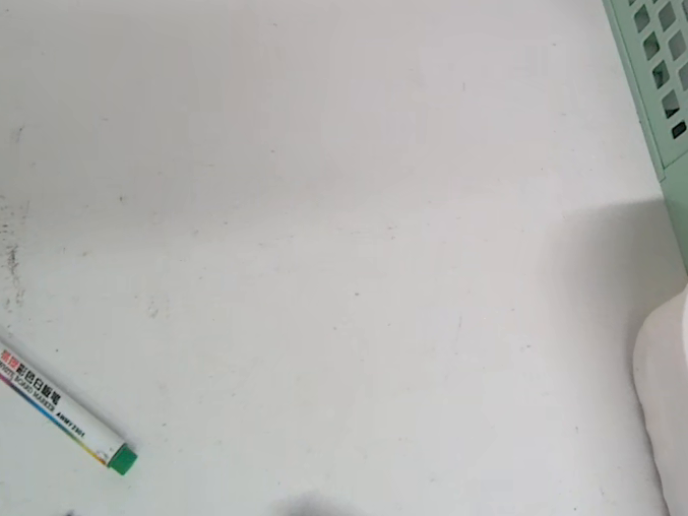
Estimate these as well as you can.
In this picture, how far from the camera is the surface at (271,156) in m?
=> 0.369 m
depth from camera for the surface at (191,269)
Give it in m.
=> 0.344 m
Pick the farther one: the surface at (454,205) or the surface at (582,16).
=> The surface at (582,16)
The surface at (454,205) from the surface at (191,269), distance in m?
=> 0.144 m
